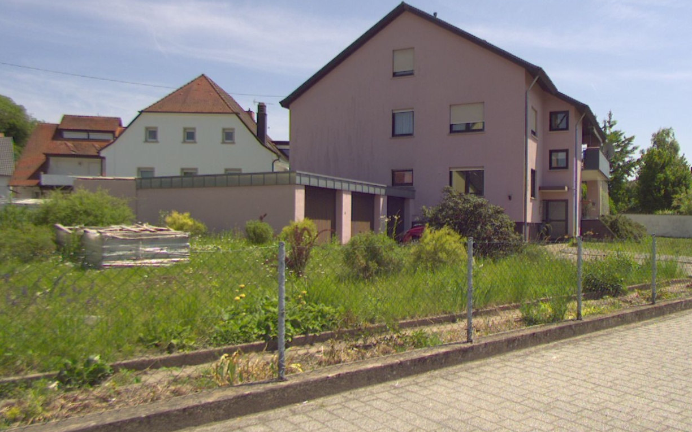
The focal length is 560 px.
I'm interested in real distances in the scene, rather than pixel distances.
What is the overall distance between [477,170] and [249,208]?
1467 centimetres

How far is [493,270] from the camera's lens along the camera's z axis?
10.4 m

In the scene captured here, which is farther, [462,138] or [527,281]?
[462,138]

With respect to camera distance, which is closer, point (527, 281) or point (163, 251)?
point (527, 281)

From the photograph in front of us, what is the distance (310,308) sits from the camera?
655 centimetres

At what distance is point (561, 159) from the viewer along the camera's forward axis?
30.0 m

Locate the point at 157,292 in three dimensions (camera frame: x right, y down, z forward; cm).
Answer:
(-229, 90, 712)

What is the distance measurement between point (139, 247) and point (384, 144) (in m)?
18.5

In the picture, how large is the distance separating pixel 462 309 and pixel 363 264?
204 centimetres

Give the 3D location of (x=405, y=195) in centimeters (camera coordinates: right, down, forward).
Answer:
(276, -91, 2567)

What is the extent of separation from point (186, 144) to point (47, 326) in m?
43.2

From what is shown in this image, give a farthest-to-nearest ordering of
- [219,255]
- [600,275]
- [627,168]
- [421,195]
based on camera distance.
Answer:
[627,168] > [421,195] > [219,255] > [600,275]

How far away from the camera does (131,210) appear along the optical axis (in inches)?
764

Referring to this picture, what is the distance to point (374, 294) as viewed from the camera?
7.27 meters

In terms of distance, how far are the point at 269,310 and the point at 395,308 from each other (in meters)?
1.69

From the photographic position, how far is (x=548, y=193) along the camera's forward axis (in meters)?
27.7

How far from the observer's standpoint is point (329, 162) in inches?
1149

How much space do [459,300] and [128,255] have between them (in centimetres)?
592

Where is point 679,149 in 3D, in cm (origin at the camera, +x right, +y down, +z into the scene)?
(3440, -659, 5504)

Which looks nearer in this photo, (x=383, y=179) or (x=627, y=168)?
(x=383, y=179)

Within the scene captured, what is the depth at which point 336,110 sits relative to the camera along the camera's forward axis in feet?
95.3

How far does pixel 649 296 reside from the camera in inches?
363

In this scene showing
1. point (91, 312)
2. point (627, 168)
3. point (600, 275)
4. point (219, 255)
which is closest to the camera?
point (91, 312)
